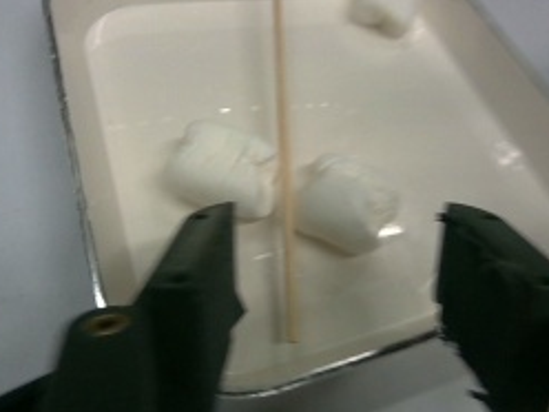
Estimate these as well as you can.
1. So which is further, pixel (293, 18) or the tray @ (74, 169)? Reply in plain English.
The more distant is pixel (293, 18).
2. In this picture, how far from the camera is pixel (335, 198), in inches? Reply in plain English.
Roughly 4.9 inches from the viewpoint.
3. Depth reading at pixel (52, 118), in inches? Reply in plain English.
5.6 inches or so.
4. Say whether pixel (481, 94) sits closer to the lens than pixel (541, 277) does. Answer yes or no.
no
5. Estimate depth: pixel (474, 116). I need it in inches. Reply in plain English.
Its depth is about 6.8 inches.
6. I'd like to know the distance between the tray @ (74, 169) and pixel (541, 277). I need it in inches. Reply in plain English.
3.8 inches or so.
